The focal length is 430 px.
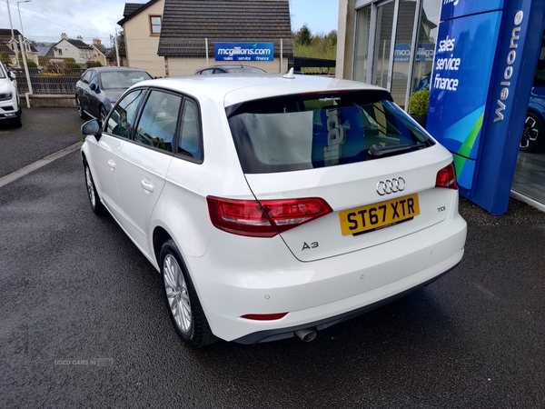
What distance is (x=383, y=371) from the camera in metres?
2.57

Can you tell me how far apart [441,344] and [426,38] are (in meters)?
6.42

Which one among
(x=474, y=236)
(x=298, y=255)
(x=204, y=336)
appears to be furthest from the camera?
(x=474, y=236)

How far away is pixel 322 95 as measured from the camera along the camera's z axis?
2562mm

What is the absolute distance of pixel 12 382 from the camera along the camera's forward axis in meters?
2.52

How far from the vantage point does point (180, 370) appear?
8.52ft

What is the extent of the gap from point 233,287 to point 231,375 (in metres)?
0.73

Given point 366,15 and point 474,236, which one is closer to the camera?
point 474,236

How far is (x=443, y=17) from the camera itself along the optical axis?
5.55m

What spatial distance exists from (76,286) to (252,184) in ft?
7.52

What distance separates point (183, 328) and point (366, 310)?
118cm

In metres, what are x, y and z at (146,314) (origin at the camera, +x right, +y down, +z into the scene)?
(-0.94, 0.82, 3.18)

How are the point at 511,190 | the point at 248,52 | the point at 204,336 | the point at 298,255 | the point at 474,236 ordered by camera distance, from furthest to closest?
1. the point at 248,52
2. the point at 511,190
3. the point at 474,236
4. the point at 204,336
5. the point at 298,255

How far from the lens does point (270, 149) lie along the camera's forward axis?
2.25m

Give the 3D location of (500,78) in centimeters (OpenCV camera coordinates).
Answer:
(250, -138, 468)

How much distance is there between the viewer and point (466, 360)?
264 centimetres

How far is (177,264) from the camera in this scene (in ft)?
8.75

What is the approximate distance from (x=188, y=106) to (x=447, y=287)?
2462 millimetres

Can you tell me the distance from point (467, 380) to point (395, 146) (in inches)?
55.9

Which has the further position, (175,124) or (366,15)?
(366,15)

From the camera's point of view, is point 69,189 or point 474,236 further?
point 69,189

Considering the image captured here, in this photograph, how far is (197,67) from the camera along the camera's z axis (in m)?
26.2

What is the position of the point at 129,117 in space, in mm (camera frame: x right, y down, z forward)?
(-1219, -739, 3641)
